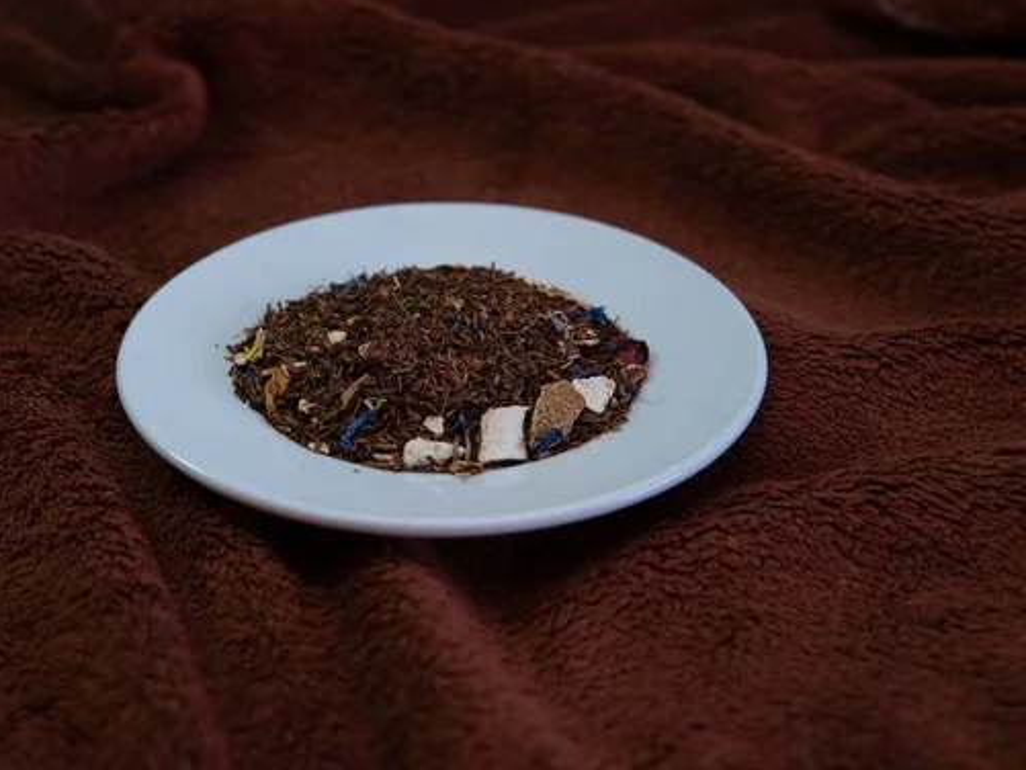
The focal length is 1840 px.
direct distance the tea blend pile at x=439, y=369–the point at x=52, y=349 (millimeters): 111
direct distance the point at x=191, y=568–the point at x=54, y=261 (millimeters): 125
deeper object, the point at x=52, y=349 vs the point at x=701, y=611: point at x=52, y=349
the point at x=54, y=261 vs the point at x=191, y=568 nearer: point at x=191, y=568
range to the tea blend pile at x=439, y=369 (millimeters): 424
